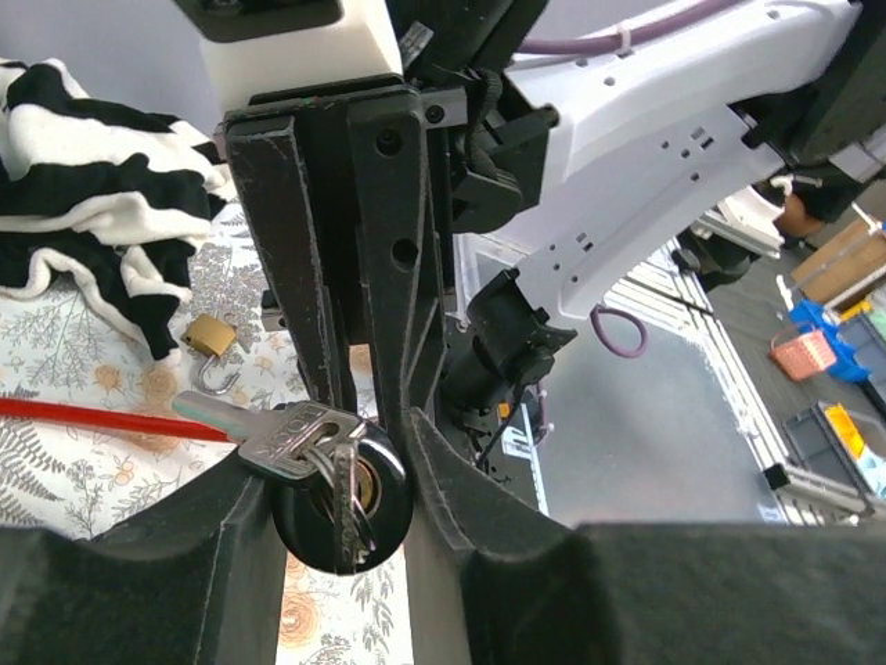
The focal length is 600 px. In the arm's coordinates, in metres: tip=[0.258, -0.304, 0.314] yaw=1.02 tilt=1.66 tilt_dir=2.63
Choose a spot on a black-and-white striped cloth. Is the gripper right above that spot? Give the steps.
Black-and-white striped cloth: pixel (46, 180)
Where the gripper would land: below the picture
Error right in the picture ≈ -0.169 m
Error up in the picture ≈ 0.306 m
Picture right, in the arm's axes = (cos(yaw), sin(yaw)) = (cos(1.02), sin(1.02)) = (0.523, 0.852)
Picture up, in the arm's axes = (-sin(yaw), cos(yaw)) = (-0.852, 0.523)
Move = error right × picture right + error up × picture up = -0.169 × (0.523, 0.852) + 0.306 × (-0.852, 0.523) = (-0.349, 0.016) m
Target = tip + move = (0.258, -0.304) + (-0.349, 0.016) = (-0.091, -0.288) m
Distance to move = √((-0.349)² + 0.016²) = 0.349 m
Lined up (within 0.02 m)? 0.349 ≥ 0.02, so no
